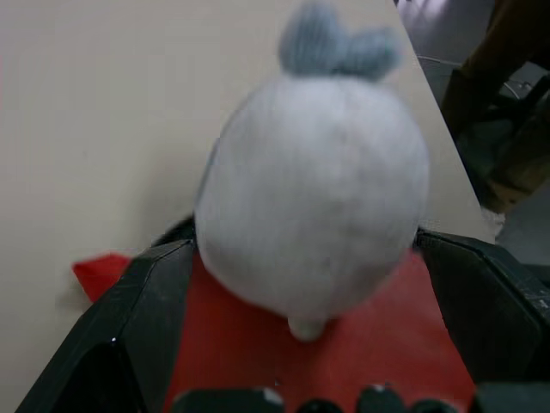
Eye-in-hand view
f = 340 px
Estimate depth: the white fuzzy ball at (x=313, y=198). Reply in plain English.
I'd estimate 8.5 cm.
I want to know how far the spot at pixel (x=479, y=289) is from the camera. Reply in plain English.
The spot at pixel (x=479, y=289) sits about 7.5 cm away.
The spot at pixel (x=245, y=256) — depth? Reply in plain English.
It's roughly 9.4 cm from the lens.
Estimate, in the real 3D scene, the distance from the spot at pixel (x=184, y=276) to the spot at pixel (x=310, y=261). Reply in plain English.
3.4 cm or so.
